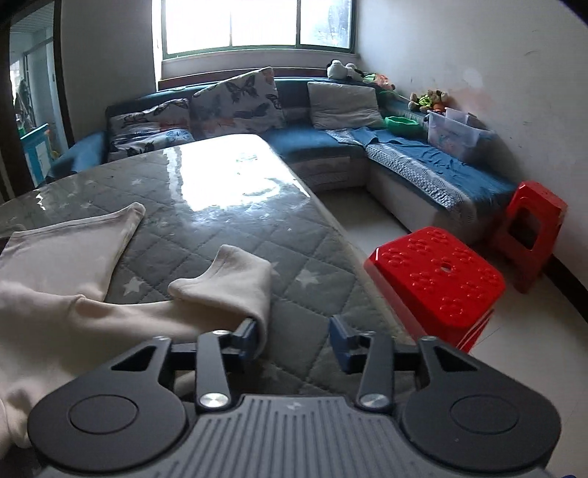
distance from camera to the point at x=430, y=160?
Roughly 4.5 feet
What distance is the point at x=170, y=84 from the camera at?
Roughly 5.9 feet
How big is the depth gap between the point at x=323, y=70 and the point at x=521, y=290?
Roughly 3.5 feet
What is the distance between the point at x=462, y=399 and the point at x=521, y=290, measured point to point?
Roughly 5.1 feet
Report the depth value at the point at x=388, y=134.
Roughly 5.6 feet
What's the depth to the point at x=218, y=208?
Roughly 1.0 feet
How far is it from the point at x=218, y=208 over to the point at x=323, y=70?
Roughly 8.3 feet
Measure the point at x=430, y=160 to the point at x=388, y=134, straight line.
Roughly 1.6 feet
